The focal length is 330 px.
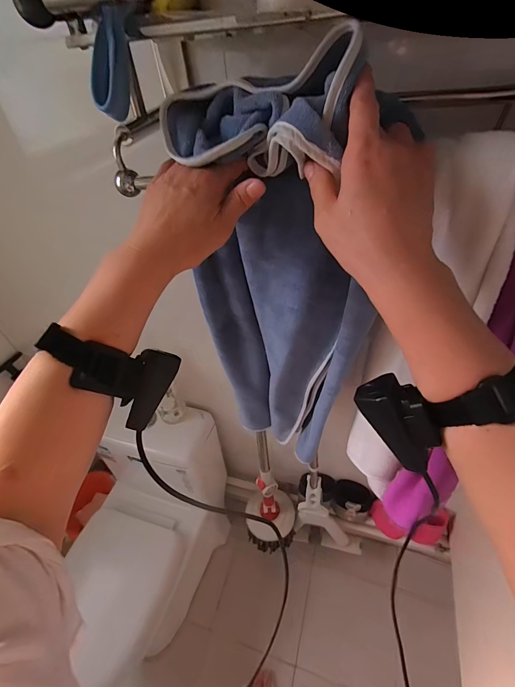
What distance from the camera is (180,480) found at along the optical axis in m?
0.96

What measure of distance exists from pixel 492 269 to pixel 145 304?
0.28 meters

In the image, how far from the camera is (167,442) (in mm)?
956

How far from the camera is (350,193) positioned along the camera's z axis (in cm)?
22.3

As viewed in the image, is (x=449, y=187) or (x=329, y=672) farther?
(x=329, y=672)

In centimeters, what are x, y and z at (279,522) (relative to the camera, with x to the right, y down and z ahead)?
(7.4, 59.2, 110.6)

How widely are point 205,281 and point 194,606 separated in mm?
1317

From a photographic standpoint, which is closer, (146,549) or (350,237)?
(350,237)

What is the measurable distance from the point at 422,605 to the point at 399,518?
855mm

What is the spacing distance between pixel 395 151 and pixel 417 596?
1.29m

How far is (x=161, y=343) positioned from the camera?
92.7cm

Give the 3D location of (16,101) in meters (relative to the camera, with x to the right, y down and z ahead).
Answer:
(-0.868, -0.872, 1.205)

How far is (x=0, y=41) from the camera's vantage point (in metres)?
1.11

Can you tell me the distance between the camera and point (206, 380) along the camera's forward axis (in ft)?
3.39

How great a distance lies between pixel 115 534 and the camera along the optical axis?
41.76 inches

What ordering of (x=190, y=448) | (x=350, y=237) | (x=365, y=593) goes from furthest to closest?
(x=365, y=593)
(x=190, y=448)
(x=350, y=237)

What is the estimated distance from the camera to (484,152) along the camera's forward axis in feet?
0.81

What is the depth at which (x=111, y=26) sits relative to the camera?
0.27 m

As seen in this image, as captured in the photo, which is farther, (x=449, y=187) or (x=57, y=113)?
(x=57, y=113)

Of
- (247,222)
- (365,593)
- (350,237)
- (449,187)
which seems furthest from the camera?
(365,593)

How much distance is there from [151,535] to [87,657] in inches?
12.86

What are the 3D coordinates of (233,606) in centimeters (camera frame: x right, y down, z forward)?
(-8.3, 93.0, 118.3)

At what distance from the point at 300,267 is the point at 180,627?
1392 mm
